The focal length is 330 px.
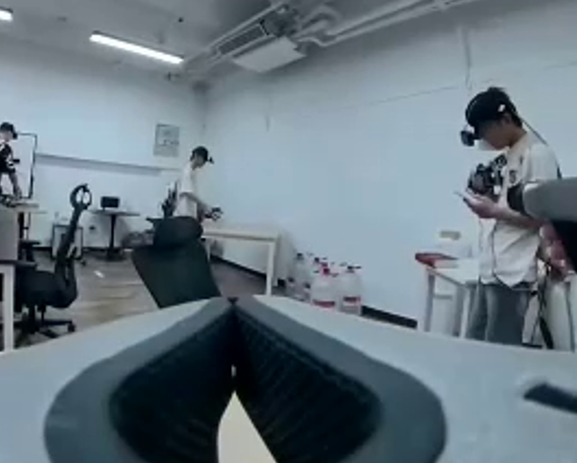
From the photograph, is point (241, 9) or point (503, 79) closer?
point (503, 79)

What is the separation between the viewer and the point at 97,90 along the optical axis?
418.9 centimetres

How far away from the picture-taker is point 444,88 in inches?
111.02

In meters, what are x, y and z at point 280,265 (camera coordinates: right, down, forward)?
(-0.093, 0.434, 4.335)

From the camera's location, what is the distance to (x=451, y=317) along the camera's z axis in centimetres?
254.0

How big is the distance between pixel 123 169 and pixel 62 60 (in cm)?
199.4

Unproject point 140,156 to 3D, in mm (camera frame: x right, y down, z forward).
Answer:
(-2389, -1156, 4912)

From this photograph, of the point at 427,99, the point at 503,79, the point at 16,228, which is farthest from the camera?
the point at 427,99

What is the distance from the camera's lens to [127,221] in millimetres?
4936

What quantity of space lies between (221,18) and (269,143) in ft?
6.131

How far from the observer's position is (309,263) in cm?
369.3

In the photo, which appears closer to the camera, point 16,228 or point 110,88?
point 16,228

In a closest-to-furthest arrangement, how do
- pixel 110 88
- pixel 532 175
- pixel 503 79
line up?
pixel 532 175, pixel 503 79, pixel 110 88

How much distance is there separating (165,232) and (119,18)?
3.676m

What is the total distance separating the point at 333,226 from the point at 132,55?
389.7cm

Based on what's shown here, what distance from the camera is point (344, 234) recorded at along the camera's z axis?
368.8cm

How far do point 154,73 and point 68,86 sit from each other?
1.480m

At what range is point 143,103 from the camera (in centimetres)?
475.4

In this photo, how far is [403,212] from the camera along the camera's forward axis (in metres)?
3.211

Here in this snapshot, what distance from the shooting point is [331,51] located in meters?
3.652

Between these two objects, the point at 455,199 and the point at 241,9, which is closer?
the point at 455,199

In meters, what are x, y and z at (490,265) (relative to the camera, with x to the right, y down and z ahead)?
(0.969, 0.199, 1.564)

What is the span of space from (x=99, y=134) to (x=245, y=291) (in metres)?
3.206
